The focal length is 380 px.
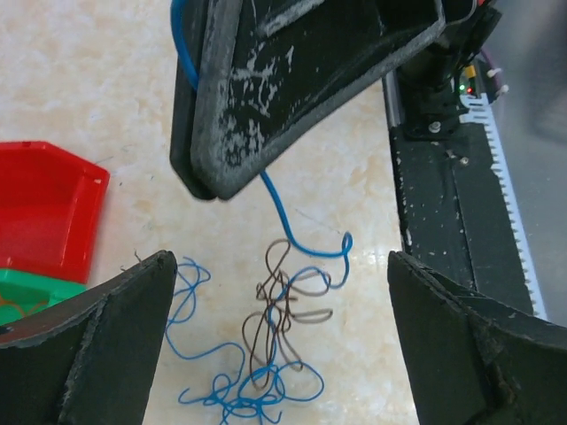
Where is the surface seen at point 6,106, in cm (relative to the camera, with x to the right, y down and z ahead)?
(-33.6, -12.8, 45.6)

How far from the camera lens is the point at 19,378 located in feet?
0.20

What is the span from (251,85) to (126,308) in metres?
0.07

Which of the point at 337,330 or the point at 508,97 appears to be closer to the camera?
the point at 337,330

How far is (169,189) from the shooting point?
1.375ft

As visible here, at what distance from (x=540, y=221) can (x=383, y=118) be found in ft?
0.69

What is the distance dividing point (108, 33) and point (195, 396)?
0.47 metres

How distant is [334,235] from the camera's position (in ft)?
1.33

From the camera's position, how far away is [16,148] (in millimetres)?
343

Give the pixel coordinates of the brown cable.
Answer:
[275, 297]

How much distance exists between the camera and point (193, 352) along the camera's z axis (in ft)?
1.15

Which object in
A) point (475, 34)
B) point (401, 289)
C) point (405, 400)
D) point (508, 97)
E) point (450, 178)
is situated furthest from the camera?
point (508, 97)

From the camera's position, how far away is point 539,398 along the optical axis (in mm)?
60

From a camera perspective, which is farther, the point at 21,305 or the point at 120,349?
the point at 21,305

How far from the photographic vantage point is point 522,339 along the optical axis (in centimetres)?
6.8

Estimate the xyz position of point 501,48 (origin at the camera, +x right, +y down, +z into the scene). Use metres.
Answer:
(0.303, -0.228, 0.528)

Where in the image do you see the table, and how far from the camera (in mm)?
[31,80], 475 mm

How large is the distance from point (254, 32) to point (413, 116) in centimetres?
42.2

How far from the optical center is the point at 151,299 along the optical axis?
0.12 meters
